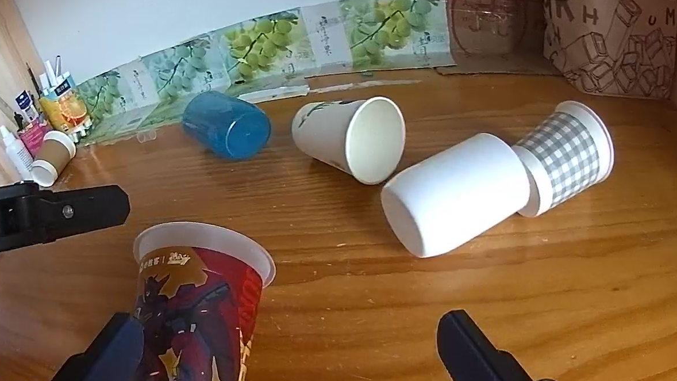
<question>Scanning the image from left to right, is the small white cup at (358, 138) passed before the blue cup at (233, 128)?</question>
<answer>no</answer>
<question>From the camera's viewpoint, on which side of the blue cup at (233, 128) is the small white cup at (358, 138) not located: left or right?</question>
<answer>left</answer>
